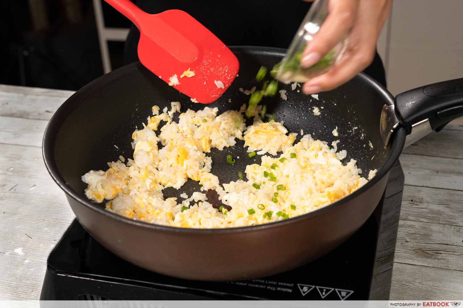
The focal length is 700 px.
[request] Need depth of the black cooktop located at (298, 284) from the camera. Give it in centimeters.
[reply] 53.4
[request] What's the camera's distance to point (83, 150), in centimeters?
[reply] 64.4
[request] What is the distance between the camera and point (112, 114), in centimeters?
[reply] 68.2
[request] Find the depth of point (330, 175). Give it in centimeters.
[reply] 63.3
